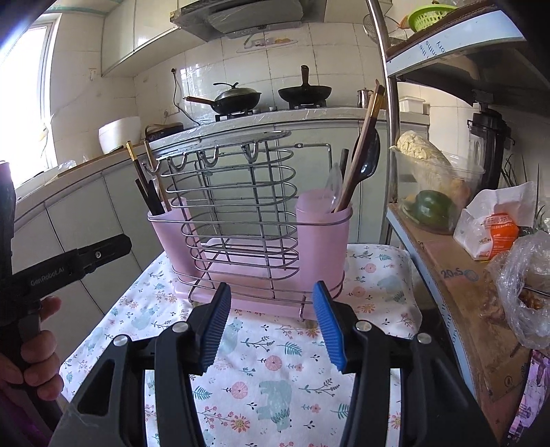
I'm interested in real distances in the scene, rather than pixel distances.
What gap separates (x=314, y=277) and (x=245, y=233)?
3.284ft

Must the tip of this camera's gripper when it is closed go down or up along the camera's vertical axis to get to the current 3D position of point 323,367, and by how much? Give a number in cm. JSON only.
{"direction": "down", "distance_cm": 12.0}

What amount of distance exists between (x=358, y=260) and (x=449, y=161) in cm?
37.2

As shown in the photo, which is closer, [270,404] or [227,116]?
[270,404]

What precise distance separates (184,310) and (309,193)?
0.875 ft

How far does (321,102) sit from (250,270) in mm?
1085

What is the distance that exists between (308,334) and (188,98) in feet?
3.798

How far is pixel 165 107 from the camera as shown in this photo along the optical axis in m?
1.356

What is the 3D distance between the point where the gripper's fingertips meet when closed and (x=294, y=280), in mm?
139

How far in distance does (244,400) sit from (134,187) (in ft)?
3.753

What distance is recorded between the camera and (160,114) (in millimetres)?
1390

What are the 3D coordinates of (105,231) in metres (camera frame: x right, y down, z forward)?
(-0.793, -0.011, 0.762)

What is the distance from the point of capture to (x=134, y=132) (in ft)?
3.399

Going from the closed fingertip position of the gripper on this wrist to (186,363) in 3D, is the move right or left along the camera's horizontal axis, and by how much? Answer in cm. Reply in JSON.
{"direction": "left", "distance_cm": 3.3}

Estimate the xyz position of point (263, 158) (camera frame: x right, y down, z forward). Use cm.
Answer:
(-5.0, -36.3, 97.1)

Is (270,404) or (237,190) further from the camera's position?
(237,190)

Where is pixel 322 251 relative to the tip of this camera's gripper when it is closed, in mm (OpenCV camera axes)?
(49, -19, 83)

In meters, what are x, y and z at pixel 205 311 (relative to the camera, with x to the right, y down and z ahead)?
(-0.032, 0.036, 0.090)

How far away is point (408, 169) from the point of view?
1.343 feet

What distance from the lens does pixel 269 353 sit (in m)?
0.238

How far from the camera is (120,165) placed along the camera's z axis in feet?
2.730

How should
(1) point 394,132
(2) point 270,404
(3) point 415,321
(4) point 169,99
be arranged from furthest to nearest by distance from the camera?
(4) point 169,99
(1) point 394,132
(3) point 415,321
(2) point 270,404

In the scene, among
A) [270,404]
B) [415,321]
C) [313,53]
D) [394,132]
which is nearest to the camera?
[270,404]

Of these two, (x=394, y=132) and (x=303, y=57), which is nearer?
(x=394, y=132)

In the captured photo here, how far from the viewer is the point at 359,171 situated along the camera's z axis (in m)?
0.176

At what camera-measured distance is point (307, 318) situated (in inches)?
10.01

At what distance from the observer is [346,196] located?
0.189 metres
